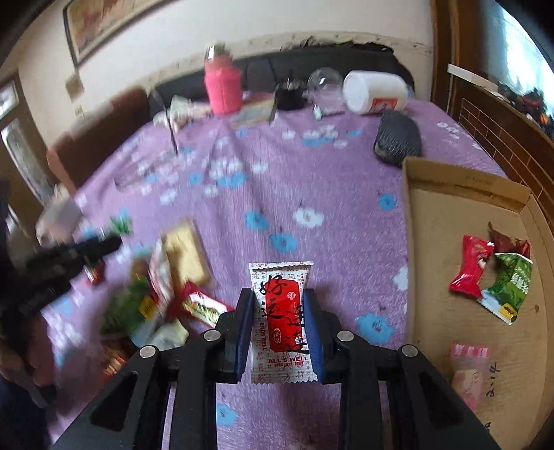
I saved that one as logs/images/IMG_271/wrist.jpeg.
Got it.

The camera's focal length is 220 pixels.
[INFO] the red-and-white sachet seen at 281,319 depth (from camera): 10.9 cm
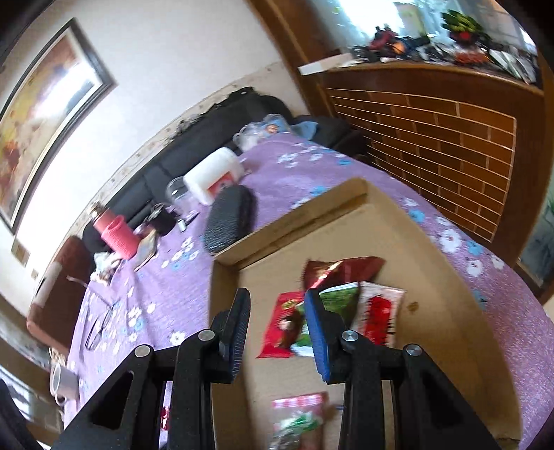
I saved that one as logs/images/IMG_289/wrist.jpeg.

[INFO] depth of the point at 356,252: 20.8 cm
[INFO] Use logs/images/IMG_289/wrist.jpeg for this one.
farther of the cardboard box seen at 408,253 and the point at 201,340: the cardboard box seen at 408,253
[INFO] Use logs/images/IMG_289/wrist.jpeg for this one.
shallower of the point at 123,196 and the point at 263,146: the point at 263,146
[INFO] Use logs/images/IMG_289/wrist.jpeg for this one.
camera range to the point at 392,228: 20.0 cm
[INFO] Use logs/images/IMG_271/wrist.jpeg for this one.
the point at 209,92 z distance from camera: 41.7 cm
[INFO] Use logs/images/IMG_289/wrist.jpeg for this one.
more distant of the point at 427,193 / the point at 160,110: the point at 160,110
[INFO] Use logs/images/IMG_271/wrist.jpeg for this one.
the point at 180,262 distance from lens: 17.8 cm
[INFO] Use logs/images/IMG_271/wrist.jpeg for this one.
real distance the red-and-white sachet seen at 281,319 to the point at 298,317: 0.9 cm
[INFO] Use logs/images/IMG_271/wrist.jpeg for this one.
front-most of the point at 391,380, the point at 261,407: the point at 391,380
